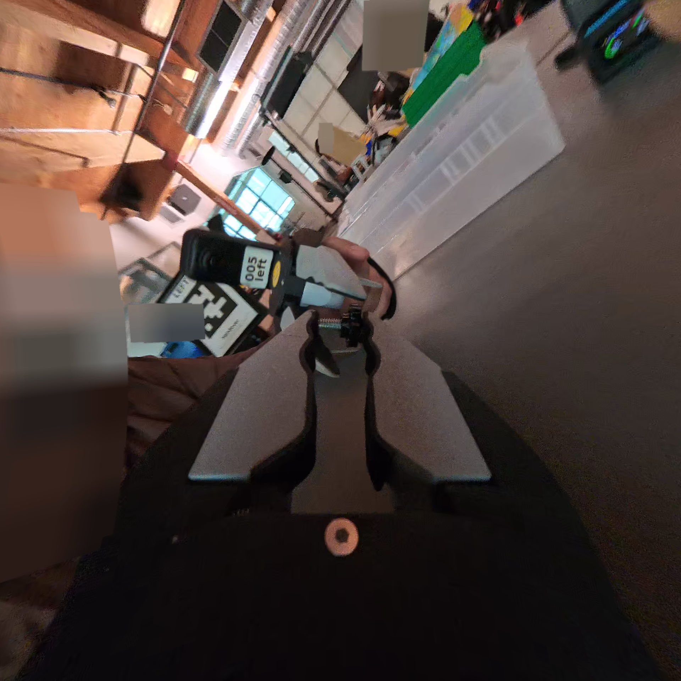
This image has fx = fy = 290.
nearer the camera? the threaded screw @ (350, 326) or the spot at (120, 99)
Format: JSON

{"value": "threaded screw @ (350, 326)"}

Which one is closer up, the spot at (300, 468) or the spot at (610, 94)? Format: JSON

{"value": "spot at (300, 468)"}

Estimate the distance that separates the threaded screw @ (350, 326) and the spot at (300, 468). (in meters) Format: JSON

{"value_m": 0.08}

